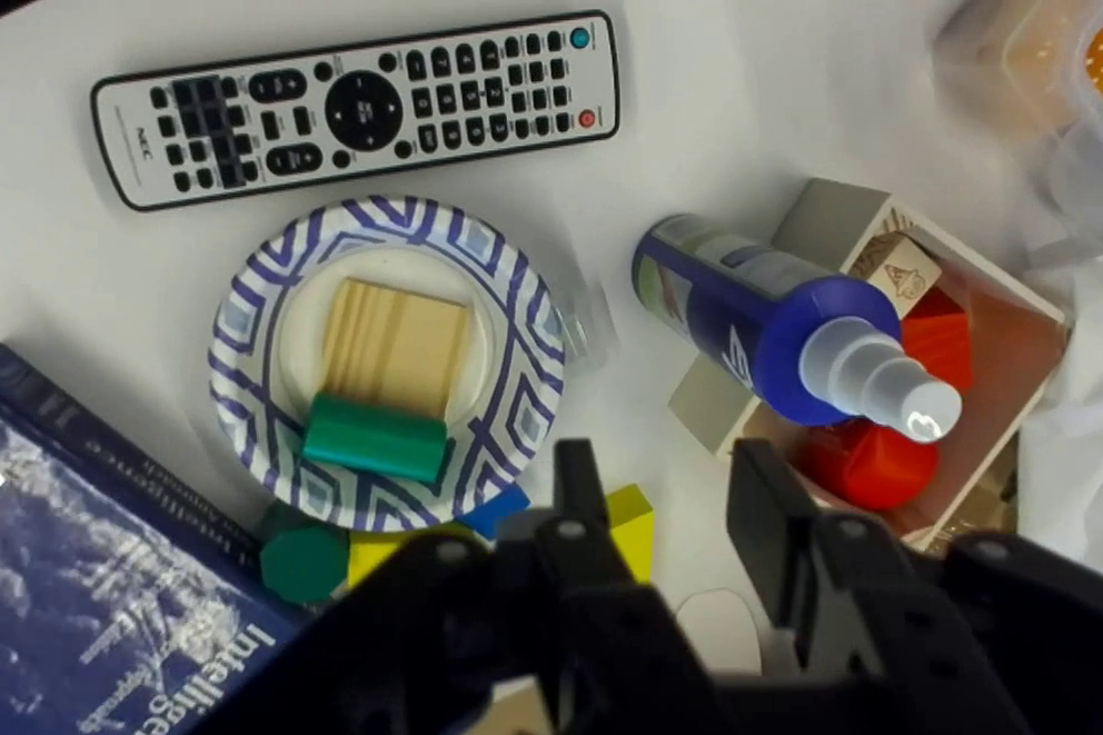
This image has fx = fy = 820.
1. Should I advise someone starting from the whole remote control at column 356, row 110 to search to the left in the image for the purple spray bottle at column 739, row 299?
no
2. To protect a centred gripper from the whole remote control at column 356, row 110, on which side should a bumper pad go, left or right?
left
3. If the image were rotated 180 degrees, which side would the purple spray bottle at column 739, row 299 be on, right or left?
left
